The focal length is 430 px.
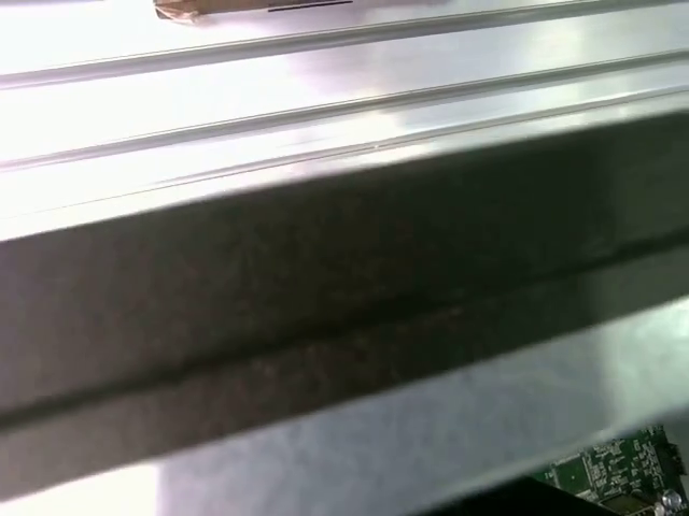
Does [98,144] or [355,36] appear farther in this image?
[355,36]

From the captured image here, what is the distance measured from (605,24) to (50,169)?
30.2 centimetres

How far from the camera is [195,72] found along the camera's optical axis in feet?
0.660

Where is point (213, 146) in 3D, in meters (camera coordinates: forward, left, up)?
(0.198, 0.060, 0.055)

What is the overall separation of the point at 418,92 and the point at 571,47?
98mm

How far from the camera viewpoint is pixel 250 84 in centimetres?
20.5

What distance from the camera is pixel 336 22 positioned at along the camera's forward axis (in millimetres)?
217

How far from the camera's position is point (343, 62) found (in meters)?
0.214

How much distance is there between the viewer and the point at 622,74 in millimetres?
240

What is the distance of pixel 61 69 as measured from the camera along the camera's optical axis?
192 mm

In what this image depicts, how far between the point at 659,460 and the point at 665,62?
0.716ft

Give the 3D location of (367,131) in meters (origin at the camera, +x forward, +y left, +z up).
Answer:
(0.211, -0.012, 0.066)

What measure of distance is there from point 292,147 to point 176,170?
5.4 centimetres

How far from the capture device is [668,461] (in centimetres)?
18.7

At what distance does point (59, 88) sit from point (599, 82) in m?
0.277

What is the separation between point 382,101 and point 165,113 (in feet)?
0.343

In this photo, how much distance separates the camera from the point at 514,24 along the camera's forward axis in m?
0.234

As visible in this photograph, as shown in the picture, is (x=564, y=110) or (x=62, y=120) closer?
(x=62, y=120)

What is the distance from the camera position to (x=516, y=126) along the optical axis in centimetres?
22.6

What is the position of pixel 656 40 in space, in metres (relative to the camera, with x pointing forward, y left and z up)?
(0.247, -0.183, 0.131)

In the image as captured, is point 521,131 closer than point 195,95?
No
